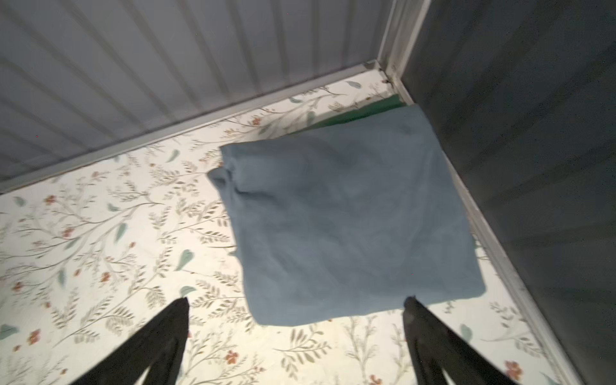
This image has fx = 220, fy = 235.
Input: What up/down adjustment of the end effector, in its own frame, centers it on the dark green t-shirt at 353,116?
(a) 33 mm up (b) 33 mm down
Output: a
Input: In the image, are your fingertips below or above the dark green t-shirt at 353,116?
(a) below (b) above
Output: a
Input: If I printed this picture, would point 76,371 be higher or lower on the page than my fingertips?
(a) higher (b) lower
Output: b
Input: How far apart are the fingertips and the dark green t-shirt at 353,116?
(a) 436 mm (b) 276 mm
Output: b
